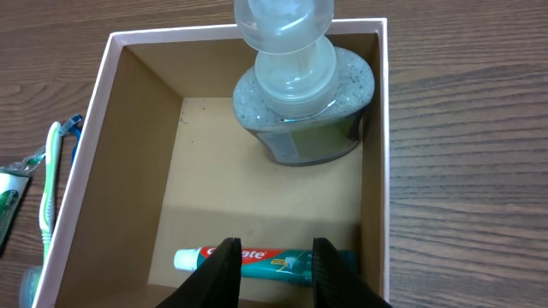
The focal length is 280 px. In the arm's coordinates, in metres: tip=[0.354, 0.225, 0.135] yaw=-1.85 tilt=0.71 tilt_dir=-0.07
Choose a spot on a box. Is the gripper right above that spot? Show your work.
Box: at (177, 186)
Where the gripper would land: (302, 239)
Error right in the picture ≈ -0.118 m
Error up in the picture ≈ 0.046 m
Picture right, in the arm's axes = (cos(yaw), sin(yaw)) = (cos(-1.85), sin(-1.85)) = (-0.276, -0.961)
Picture up, in the arm's axes = (-sin(yaw), cos(yaw)) = (0.961, -0.276)
Move = error right * picture right + error up * picture up = -0.118 * (-0.276, -0.961) + 0.046 * (0.961, -0.276) = (0.077, 0.101) m
Target = tip + move = (0.354, 0.225) + (0.077, 0.101) = (0.431, 0.326) m
Length of the move = sqrt(0.077^2 + 0.101^2) = 0.127 m
Lined up (within 0.02 m)? 0.127 >= 0.02, so no
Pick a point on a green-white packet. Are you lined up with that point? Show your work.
Green-white packet: at (15, 172)
Where the gripper would land: (302, 239)
Error right in the picture ≈ -0.305 m
Error up in the picture ≈ 0.063 m
Picture right, in the arm's axes = (cos(yaw), sin(yaw)) = (cos(-1.85), sin(-1.85)) = (-0.276, -0.961)
Picture up, in the arm's axes = (-sin(yaw), cos(yaw)) = (0.961, -0.276)
Move = error right * picture right + error up * picture up = -0.305 * (-0.276, -0.961) + 0.063 * (0.961, -0.276) = (0.145, 0.276) m
Target = tip + move = (0.354, 0.225) + (0.145, 0.276) = (0.499, 0.501) m
Length of the move = sqrt(0.145^2 + 0.276^2) = 0.312 m
Lined up (within 0.02 m)? 0.312 >= 0.02, so no
